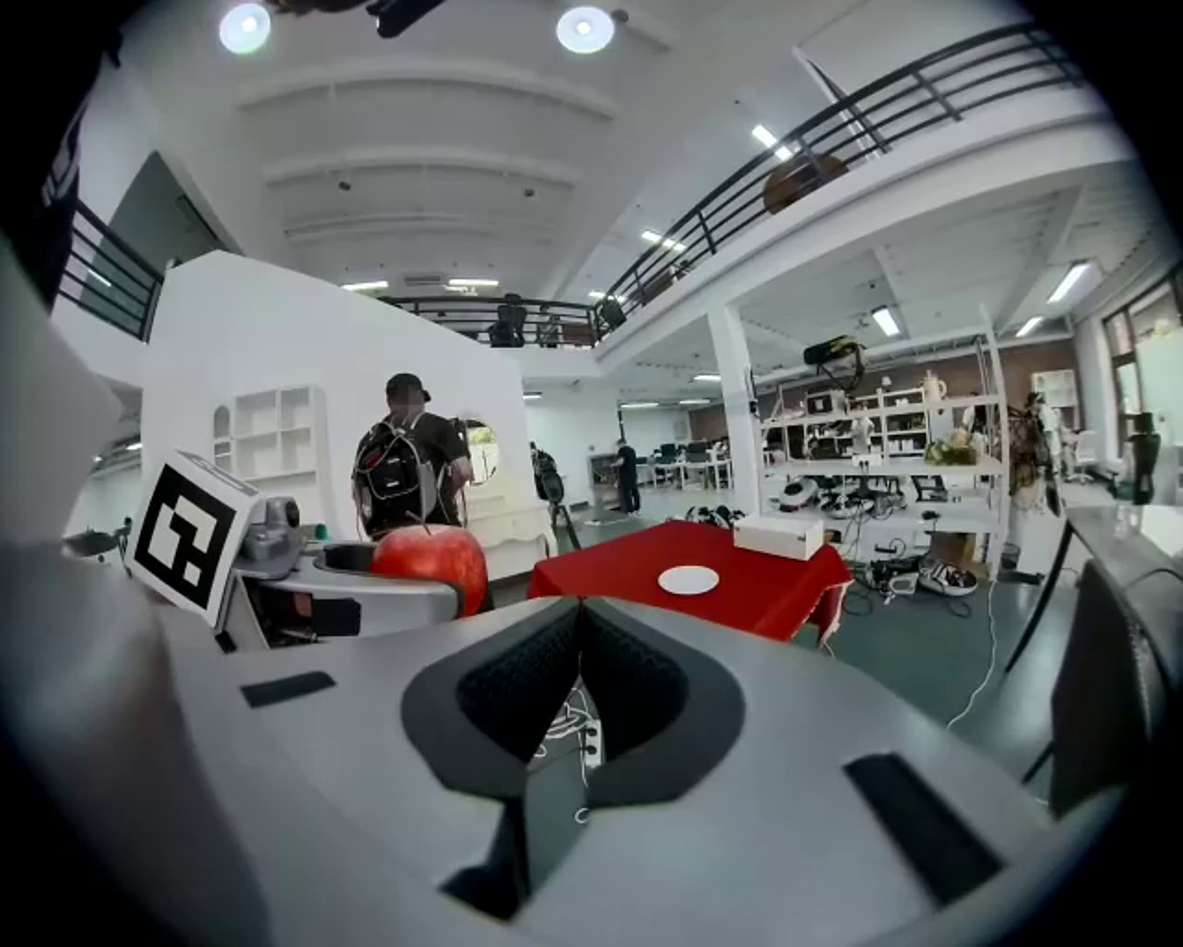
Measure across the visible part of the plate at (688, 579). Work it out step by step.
True size ≈ 15.3 cm
Opposite edges: (658, 580), (718, 580)
Size in pixels = 718 - 658 = 60 px
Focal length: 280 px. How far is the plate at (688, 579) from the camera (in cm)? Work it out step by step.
Distance from the camera = focal length · true size / size in pixels = 280 · 15.3 / 60 = 71.4 cm
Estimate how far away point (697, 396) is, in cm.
649.6
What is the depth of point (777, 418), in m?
2.281
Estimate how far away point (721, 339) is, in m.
2.452
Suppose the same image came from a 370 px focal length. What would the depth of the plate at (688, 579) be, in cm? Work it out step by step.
Distance from the camera = focal length · true size / size in pixels = 370 · 15.3 / 60 = 94.3 cm
